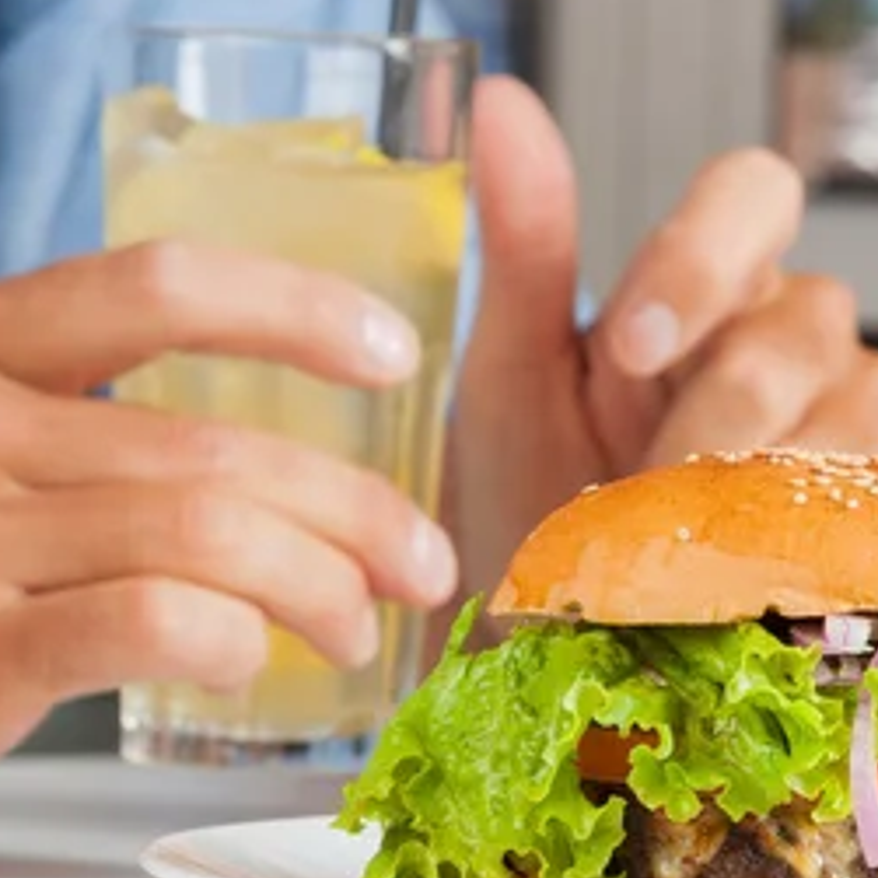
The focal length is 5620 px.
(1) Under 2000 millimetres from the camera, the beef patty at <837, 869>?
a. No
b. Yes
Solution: b
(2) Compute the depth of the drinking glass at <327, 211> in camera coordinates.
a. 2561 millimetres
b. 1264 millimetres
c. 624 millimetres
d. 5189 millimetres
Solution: b
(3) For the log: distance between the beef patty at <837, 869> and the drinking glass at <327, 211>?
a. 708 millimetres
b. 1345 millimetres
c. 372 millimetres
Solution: c
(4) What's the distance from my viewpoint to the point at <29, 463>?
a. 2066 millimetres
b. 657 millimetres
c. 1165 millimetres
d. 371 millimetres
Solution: c
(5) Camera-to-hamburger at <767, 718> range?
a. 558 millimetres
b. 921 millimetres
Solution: b
